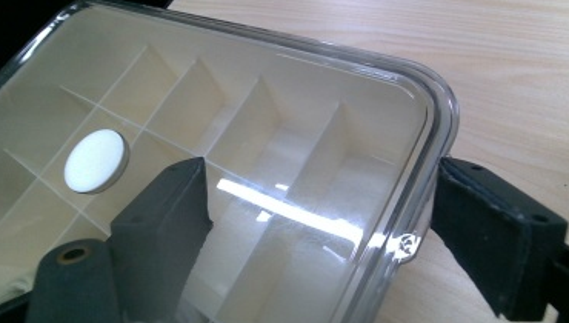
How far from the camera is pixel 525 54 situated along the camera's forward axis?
0.215m

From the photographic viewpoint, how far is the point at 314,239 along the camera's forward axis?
20.0cm

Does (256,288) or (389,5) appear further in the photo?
(389,5)

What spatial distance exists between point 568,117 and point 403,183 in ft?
0.473

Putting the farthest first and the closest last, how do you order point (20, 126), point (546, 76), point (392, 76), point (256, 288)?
point (20, 126) > point (546, 76) > point (256, 288) > point (392, 76)

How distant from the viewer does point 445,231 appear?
9.1 cm

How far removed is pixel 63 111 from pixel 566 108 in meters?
0.359

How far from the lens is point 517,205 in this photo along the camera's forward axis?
70mm

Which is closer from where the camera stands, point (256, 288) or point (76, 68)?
point (256, 288)

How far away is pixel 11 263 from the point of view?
0.223m

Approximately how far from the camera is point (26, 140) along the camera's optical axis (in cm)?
26.3

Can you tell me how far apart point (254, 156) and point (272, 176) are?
1.9 cm

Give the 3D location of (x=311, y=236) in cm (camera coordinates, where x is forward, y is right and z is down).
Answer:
(20.2, 1.6, 4.5)

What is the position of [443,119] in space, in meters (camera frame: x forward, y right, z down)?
(0.128, 0.062, -0.016)

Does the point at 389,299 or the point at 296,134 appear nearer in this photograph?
the point at 389,299

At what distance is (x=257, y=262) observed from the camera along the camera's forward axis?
0.547ft

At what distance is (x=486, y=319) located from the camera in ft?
0.522

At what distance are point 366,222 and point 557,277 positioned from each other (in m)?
0.131

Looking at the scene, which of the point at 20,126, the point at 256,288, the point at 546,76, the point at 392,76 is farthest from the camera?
the point at 20,126

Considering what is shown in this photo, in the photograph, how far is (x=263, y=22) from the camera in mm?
311

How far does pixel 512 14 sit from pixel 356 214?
184 mm

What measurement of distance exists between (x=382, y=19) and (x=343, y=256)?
7.54 inches

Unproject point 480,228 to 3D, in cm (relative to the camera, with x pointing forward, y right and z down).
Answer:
(7.7, 4.6, 1.6)
